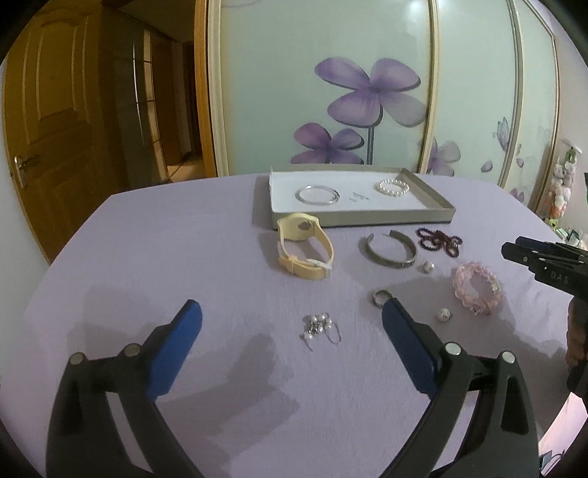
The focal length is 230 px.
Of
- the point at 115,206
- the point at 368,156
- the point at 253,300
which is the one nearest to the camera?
the point at 253,300

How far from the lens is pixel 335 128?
73.1cm

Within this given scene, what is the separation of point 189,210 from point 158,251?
0.107 meters

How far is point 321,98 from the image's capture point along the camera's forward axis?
661 millimetres

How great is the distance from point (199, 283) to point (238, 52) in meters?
0.711

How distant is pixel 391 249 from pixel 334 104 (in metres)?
0.628

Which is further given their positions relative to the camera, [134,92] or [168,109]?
[168,109]

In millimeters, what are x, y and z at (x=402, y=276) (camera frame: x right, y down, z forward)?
(118, 41, 227)

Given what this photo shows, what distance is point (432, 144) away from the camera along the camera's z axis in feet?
2.698

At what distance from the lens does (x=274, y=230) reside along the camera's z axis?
29.6cm

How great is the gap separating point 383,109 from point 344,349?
2.721 feet

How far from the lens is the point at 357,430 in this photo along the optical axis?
10.9cm

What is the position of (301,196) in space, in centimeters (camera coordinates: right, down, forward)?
(1.3, -6.9, 37.1)

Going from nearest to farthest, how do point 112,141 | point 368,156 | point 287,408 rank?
point 287,408 < point 368,156 < point 112,141

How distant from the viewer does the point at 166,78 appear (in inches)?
88.17

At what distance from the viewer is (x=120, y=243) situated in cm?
27.3

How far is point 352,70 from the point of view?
0.604 meters

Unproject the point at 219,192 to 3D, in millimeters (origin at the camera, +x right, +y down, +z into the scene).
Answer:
(-135, -84, 395)

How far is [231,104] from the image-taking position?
2.084ft

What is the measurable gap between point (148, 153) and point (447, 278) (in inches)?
101.32

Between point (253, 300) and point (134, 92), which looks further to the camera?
point (134, 92)

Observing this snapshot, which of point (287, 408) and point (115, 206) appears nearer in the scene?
point (287, 408)

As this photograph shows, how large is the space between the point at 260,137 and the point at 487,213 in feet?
2.312
